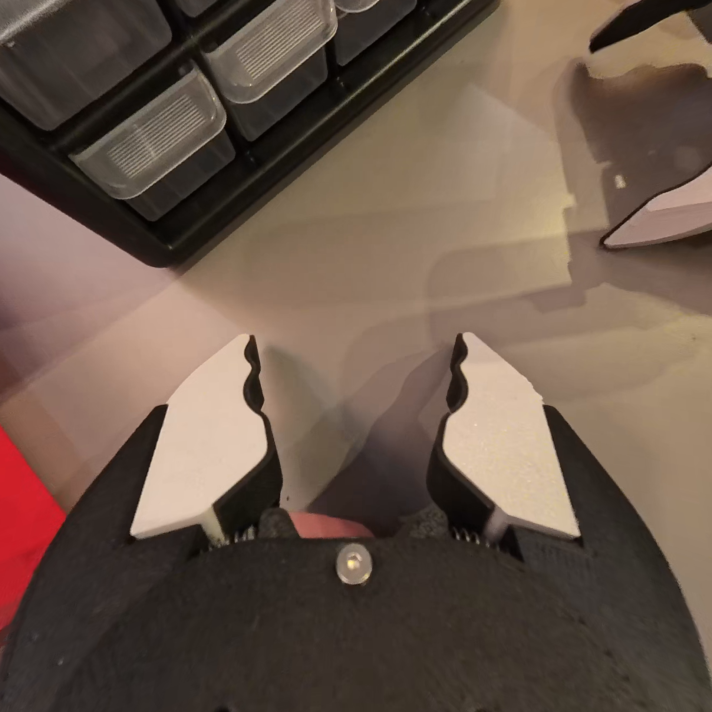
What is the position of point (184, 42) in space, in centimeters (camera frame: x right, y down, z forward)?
(-5.7, -10.5, 10.0)

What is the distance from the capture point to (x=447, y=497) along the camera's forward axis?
71 millimetres

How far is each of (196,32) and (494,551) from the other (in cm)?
16.9

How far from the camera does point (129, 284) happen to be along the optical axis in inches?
6.30

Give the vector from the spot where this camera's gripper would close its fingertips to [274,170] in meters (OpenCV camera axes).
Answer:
(-0.041, -0.083, 0.007)

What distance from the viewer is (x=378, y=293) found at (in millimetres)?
151

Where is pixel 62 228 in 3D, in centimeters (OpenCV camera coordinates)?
(-16.5, -7.1, 16.8)

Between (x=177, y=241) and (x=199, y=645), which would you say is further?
(x=177, y=241)

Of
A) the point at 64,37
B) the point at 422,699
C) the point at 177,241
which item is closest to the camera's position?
the point at 422,699

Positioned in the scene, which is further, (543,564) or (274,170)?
(274,170)

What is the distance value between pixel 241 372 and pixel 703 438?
192mm

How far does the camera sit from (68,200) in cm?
10.1

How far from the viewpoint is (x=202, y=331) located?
15.3cm

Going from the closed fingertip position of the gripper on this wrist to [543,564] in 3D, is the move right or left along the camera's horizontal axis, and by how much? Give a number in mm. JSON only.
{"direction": "right", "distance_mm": 32}

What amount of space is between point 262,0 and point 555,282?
163 mm

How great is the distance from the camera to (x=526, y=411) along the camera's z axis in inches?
3.29

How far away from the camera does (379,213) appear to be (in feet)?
0.519

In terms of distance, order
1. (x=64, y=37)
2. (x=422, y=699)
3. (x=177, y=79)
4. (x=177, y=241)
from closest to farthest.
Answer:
(x=422, y=699) < (x=64, y=37) < (x=177, y=79) < (x=177, y=241)

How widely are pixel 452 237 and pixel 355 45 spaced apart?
0.103 m

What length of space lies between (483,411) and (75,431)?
187mm

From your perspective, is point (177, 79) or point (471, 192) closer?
point (177, 79)

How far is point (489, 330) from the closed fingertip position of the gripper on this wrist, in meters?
0.064

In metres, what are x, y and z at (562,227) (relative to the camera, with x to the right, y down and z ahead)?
(0.104, -0.065, 0.150)

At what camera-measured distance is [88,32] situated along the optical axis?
0.280ft

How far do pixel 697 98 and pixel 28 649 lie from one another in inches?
12.18

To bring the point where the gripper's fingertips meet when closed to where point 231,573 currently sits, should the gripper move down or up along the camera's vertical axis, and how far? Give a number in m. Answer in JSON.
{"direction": "down", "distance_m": 0.045}

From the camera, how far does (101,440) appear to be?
14.6 centimetres
